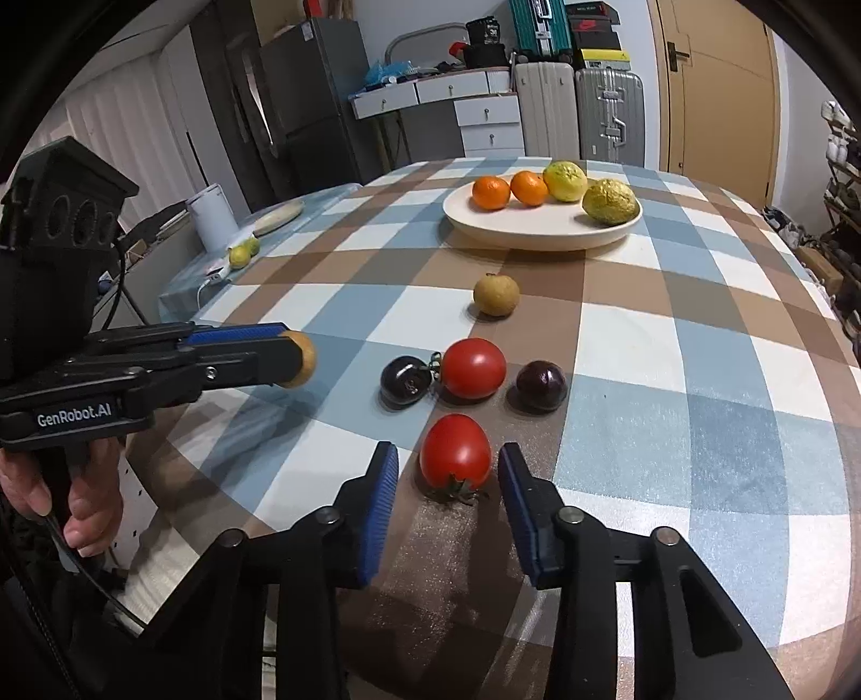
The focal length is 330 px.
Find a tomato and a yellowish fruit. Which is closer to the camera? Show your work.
Tomato: pixel (473, 368), depth ≈ 15.2 cm
Yellowish fruit: pixel (494, 295), depth ≈ 19.6 cm
Compare the depths: 15.2 < 19.6
Closer to the camera: tomato
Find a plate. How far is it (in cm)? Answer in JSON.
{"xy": [554, 224], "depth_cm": 28.9}
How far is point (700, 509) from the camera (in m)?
0.105
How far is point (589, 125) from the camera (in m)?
1.241
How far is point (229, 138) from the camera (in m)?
1.864
